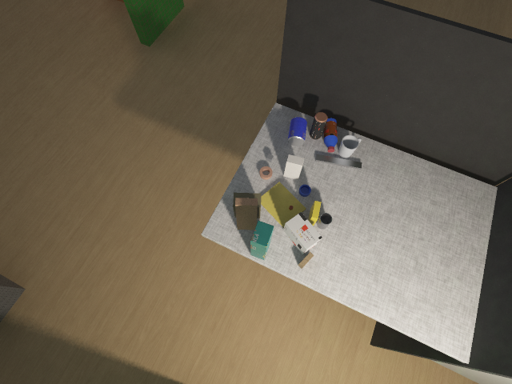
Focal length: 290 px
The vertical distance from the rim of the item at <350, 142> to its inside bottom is 8cm.
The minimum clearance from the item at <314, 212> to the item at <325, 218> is 1cm.
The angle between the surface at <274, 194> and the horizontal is 0°.
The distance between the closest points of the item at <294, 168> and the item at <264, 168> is 5cm.
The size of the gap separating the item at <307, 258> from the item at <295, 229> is 1cm.
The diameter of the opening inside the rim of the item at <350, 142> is 7cm.
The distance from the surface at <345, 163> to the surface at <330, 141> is 12cm.
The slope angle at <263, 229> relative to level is 0°.
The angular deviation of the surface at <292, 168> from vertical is 0°.
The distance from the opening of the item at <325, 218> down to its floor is 6cm.
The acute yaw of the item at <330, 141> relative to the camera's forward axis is 3°.
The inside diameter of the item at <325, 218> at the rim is 4cm.
